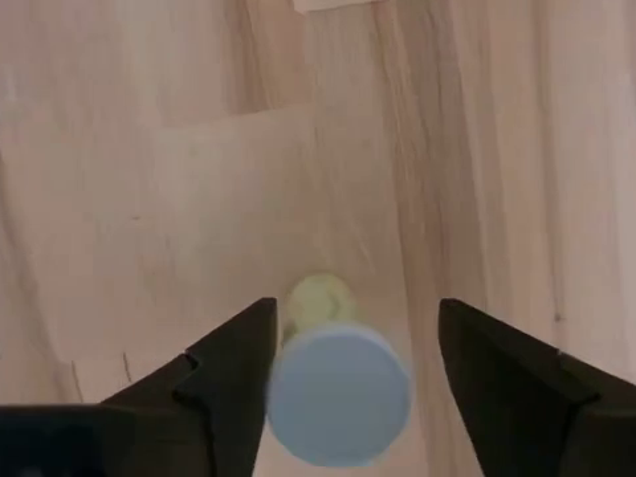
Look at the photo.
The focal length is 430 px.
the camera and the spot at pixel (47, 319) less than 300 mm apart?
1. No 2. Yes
2.
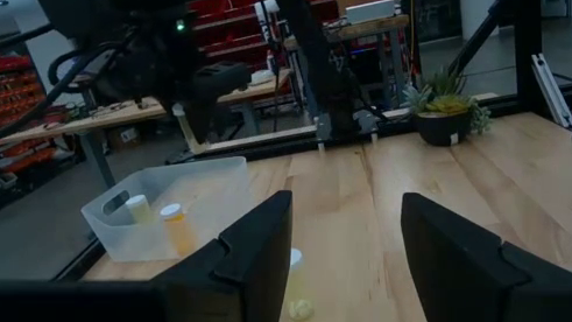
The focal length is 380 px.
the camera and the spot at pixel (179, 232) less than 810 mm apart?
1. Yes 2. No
1.
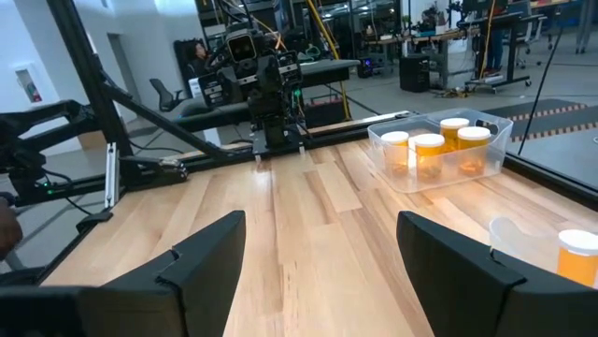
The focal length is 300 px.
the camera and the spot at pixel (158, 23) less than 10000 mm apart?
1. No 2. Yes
2.
